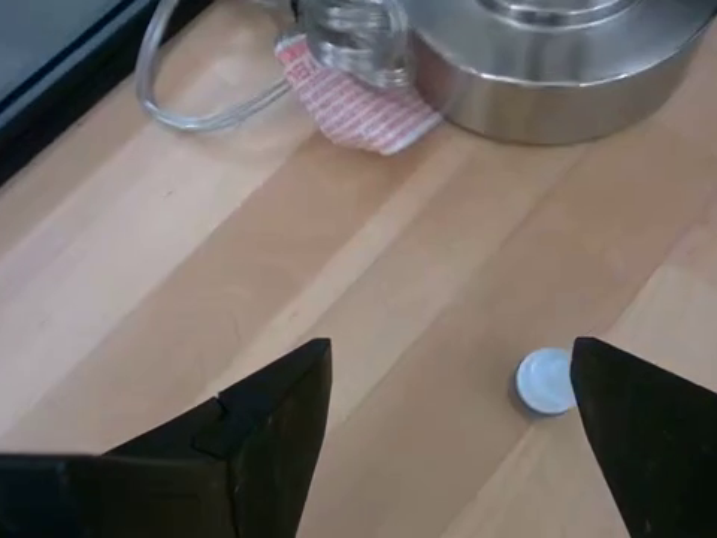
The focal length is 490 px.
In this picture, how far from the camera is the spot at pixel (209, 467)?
5.2 centimetres
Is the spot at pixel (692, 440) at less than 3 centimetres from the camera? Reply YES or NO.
NO
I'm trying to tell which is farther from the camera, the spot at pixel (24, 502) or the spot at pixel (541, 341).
the spot at pixel (541, 341)
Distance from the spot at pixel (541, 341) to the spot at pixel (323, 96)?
12.0 centimetres
